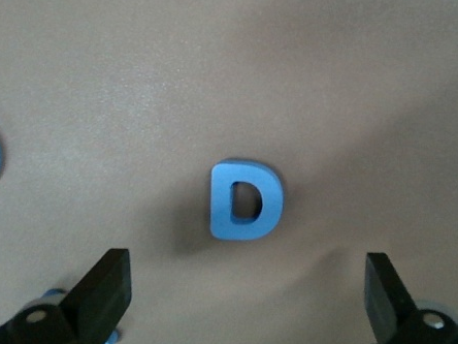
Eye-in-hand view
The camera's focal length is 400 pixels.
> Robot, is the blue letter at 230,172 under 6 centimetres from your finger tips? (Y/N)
Y
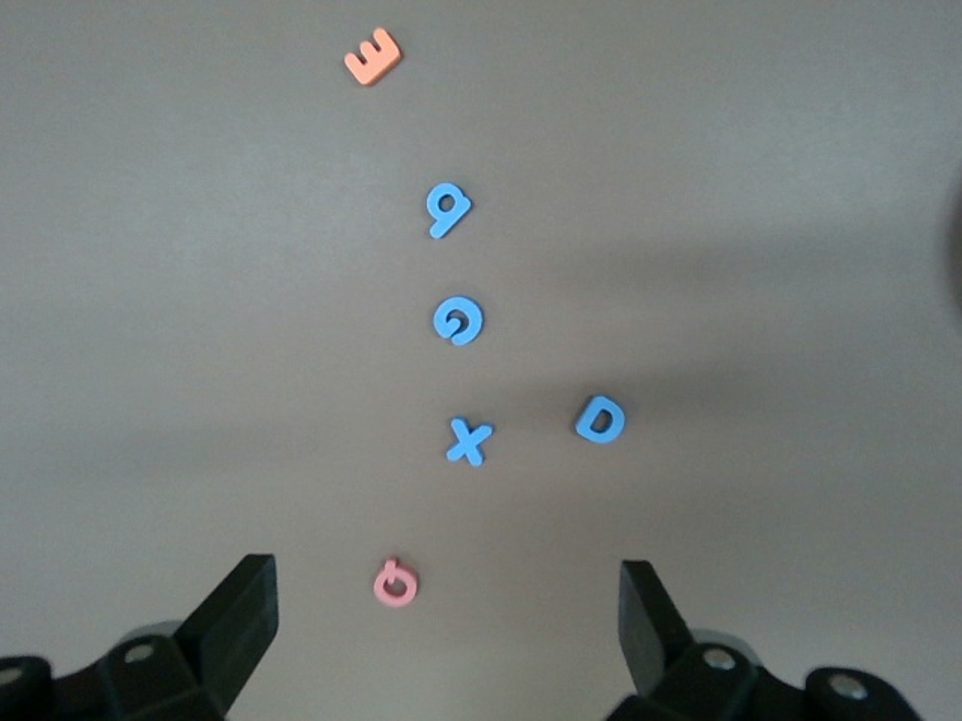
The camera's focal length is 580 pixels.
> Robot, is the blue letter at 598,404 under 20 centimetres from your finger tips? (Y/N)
N
